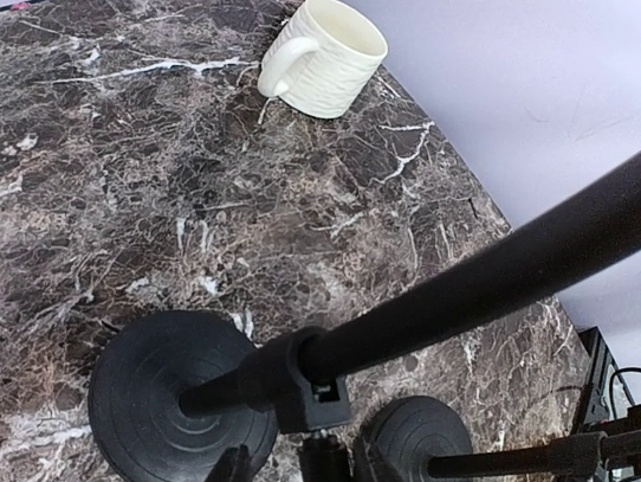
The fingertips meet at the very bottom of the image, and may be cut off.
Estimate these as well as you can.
Input: How far vertically does the cream mug sit from the gripper's forward line, in the gripper's own frame?
Output: Seen from the wrist camera, the cream mug sits off the gripper axis vertically, at 10.8 centimeters up.
Input: Report the distance the cream mug lies ahead of the fingertips along the gripper's heading.
Output: Measured along the approach axis, the fingertips are short of the cream mug by 29.4 centimeters.
Input: To grab the cream mug, do I steer left or right?
Output: To bring the tool in line with the cream mug, nudge it right.
